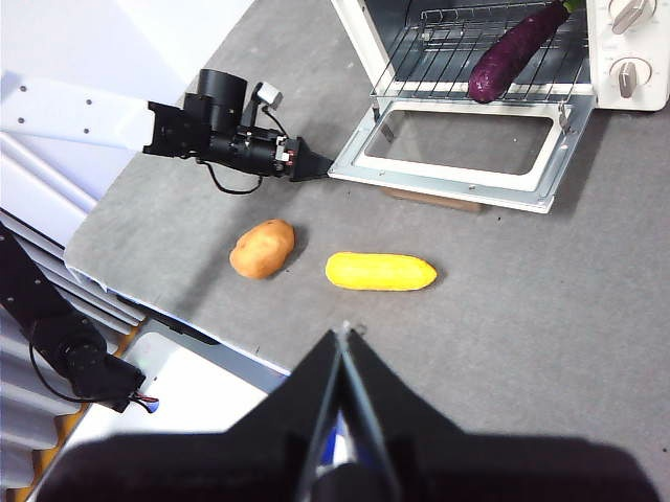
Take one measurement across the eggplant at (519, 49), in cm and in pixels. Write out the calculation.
Physical size ≈ 3.7 cm
Opposite edges: (503, 36), (529, 58)
Apparent size = √((529 − 503)² + (58 − 36)²) = 34 px
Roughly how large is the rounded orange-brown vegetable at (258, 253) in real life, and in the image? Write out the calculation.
Physical size ≈ 9.3 cm
Opposite edges: (239, 273), (289, 224)
Apparent size = √((289 − 239)² + (273 − 224)²) = 70 px
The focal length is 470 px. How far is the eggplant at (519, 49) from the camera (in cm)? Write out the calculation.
Distance = focal length × physical size / apparent size = 470 × 3.7 / 34 = 51.1 cm
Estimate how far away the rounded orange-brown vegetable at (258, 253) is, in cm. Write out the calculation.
Distance = focal length × physical size / apparent size = 470 × 9.3 / 70 = 62.4 cm
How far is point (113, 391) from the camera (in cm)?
58.9
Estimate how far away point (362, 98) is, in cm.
76.2
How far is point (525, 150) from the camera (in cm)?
57.8
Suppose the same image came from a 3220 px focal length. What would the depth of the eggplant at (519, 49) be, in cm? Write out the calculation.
Distance = focal length × physical size / apparent size = 3220 × 3.7 / 34 = 350.4 cm
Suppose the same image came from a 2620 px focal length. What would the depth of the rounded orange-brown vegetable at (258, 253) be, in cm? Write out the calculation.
Distance = focal length × physical size / apparent size = 2620 × 9.3 / 70 = 348.1 cm
